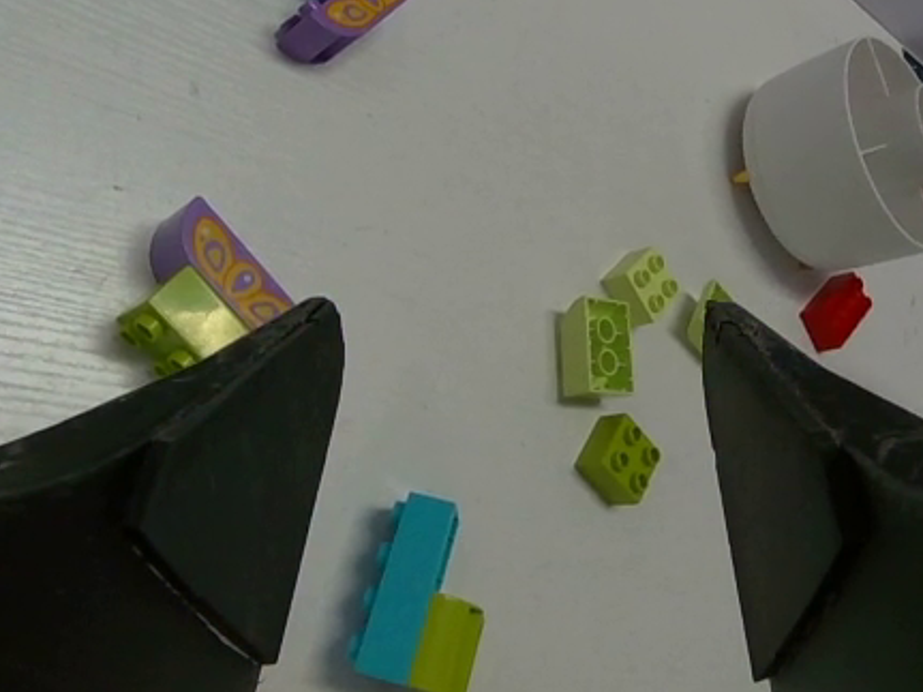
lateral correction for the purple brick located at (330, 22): left
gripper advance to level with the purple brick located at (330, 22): 19.9 cm
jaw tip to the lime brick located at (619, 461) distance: 27.4 cm
